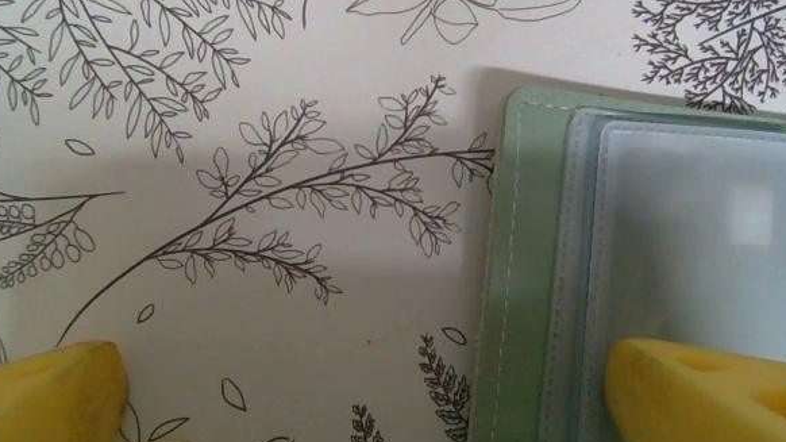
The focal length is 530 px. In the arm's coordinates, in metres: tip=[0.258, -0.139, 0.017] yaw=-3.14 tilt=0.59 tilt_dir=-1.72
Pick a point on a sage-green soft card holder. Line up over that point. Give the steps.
Sage-green soft card holder: pixel (519, 321)
Where the gripper would land: (381, 355)
Gap right in the image ≈ 0.026 m
Gap up in the image ≈ 0.006 m
Image right, in the arm's axes = (cos(yaw), sin(yaw)) = (cos(-3.14), sin(-3.14)) = (-1.000, -0.002)
Image up, in the arm's axes = (-sin(yaw), cos(yaw)) = (0.002, -1.000)
Move = gap right * image right + gap up * image up = 0.026 * (-1.000, -0.002) + 0.006 * (0.002, -1.000) = (-0.026, -0.006) m
Goal = tip + move = (0.258, -0.139) + (-0.026, -0.006) = (0.232, -0.145) m
Distance to move = sqrt((-0.026)^2 + (-0.006)^2) = 0.027 m
Lined up before the move (within 0.02 m)? 0.027 >= 0.02, so no
